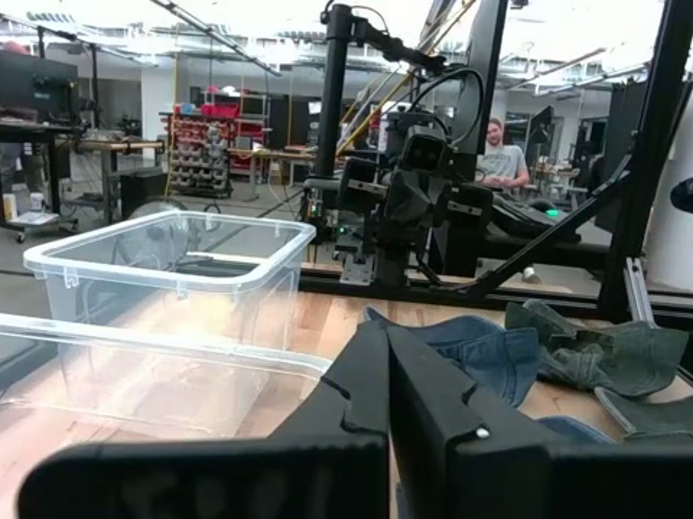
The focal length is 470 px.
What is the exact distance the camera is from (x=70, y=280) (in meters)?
0.387

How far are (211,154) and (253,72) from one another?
104.0cm

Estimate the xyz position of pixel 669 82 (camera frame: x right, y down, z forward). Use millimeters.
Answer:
(435, -239, 626)

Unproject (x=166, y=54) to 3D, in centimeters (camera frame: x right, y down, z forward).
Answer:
(-187.1, -213.9, 485.7)

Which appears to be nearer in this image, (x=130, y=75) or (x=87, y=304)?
(x=87, y=304)

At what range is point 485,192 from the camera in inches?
23.51

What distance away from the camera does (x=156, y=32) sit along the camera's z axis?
15.628 feet

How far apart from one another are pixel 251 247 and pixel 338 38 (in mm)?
594

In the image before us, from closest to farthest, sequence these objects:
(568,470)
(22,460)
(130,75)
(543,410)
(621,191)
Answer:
(568,470), (22,460), (543,410), (621,191), (130,75)

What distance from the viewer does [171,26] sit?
473.1 cm

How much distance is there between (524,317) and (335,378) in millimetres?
585

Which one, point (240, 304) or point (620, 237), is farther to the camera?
point (620, 237)

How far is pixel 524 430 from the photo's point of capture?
0.061 meters

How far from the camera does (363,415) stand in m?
0.064

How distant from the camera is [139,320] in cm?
38.7

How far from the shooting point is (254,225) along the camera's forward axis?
562mm

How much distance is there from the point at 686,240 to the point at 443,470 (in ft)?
13.880
